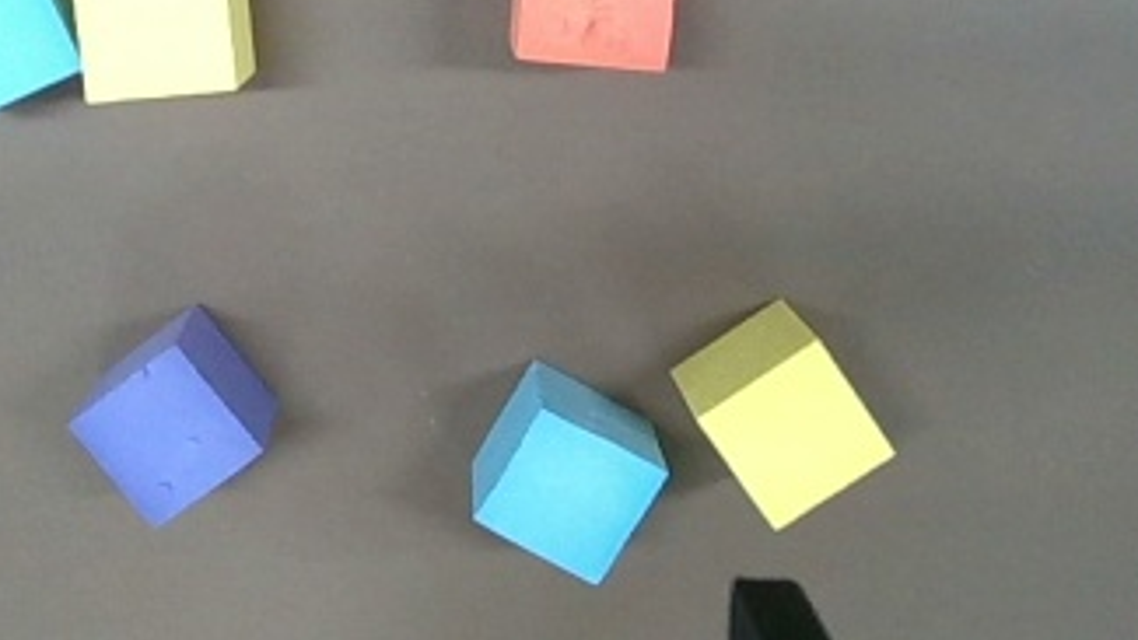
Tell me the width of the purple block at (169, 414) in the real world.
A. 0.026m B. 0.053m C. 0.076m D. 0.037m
C
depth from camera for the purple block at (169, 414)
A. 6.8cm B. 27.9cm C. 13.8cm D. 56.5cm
D
